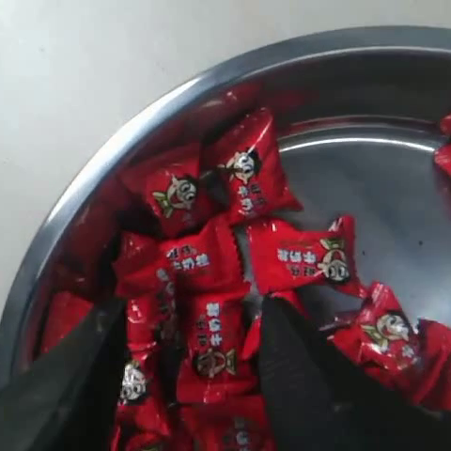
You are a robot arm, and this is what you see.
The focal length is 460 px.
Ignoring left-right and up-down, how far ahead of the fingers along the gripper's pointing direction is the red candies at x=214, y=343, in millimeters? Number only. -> 26
